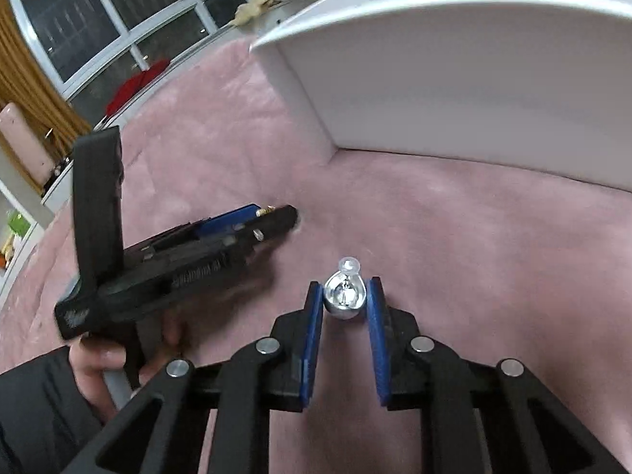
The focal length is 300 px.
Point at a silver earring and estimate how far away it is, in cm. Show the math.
Location: (344, 294)
Edge pixels: (338, 268), (351, 319)
Apparent size = √((351 − 338)² + (319 − 268)²) = 53 px
Real size ≈ 2.2 cm
Depth = focal length × real size ÷ apparent size = 300 × 2.2 ÷ 53 = 12.5 cm
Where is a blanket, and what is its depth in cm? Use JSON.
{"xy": [514, 278], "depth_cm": 11.1}
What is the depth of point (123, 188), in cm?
34.4
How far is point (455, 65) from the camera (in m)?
0.11
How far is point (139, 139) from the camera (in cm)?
44.5
